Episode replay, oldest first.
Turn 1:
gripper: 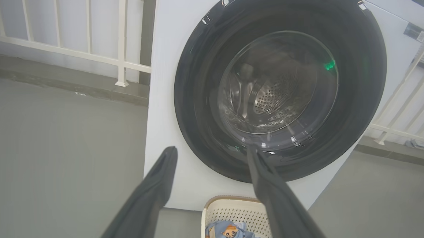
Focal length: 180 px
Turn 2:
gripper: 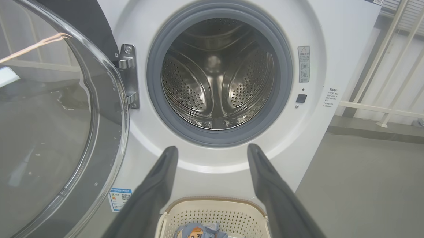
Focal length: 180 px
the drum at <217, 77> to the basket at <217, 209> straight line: 19.5 in
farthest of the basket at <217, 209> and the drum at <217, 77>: the drum
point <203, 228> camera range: 19.3 in
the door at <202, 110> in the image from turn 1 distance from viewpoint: 16.7 in
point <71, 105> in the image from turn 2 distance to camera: 10.5 in
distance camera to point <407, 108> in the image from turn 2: 53.4 in
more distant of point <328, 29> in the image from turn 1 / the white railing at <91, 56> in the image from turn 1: the white railing at <91, 56> in the image from turn 1
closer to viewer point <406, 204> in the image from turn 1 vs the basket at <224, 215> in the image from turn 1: the basket at <224, 215> in the image from turn 1
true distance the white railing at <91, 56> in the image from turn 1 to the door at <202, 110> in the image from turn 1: 45.8 in
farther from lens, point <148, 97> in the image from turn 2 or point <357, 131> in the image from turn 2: point <357, 131> in the image from turn 2
